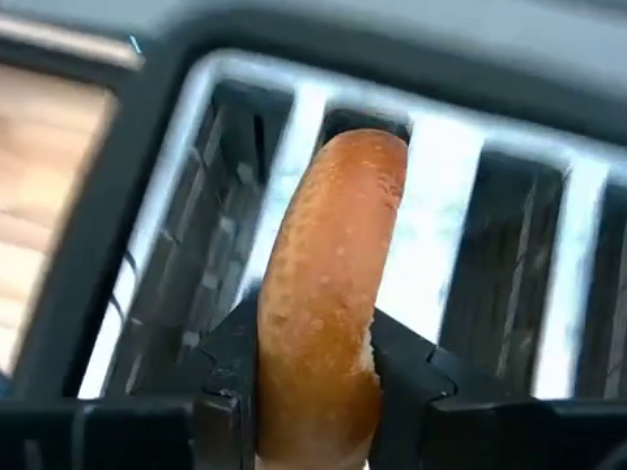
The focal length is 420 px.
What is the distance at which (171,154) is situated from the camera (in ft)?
0.492

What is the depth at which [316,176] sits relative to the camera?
0.295ft

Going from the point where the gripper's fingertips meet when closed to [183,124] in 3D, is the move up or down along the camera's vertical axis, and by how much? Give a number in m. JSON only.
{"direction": "up", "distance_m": 0.060}

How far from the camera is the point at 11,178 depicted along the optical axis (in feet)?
0.970

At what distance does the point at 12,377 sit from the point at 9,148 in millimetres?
248

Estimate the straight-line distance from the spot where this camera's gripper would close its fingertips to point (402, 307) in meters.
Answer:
0.050

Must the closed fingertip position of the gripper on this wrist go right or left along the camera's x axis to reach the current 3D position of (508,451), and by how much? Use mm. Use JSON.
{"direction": "right", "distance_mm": 22}

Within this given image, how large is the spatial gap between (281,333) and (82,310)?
93 millimetres

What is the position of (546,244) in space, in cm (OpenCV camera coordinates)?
(8.6, 0.4, 16.6)

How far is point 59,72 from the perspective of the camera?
309 millimetres

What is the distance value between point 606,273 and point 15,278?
0.346 metres

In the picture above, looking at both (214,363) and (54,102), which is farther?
(54,102)

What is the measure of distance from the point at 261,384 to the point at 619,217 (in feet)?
0.551

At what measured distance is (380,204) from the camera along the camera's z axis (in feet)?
0.279

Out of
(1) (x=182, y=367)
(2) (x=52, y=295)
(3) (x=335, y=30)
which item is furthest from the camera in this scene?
(3) (x=335, y=30)

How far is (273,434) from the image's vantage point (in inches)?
2.96

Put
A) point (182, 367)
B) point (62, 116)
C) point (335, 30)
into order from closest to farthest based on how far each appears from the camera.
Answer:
point (182, 367)
point (335, 30)
point (62, 116)

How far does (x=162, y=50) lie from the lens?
153mm

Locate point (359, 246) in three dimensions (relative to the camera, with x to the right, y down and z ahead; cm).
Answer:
(0.8, 0.2, 7.9)

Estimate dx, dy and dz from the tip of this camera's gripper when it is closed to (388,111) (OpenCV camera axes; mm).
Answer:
(28, -64, 49)

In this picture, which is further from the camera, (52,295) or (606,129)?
(606,129)

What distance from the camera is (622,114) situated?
0.551 ft

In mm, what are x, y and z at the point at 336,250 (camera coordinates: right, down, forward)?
(4, 3, 78)

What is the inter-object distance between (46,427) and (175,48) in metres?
0.152

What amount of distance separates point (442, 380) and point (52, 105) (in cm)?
35.2

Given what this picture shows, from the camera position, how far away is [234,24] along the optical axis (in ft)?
0.505

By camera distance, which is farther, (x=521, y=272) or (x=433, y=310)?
(x=521, y=272)
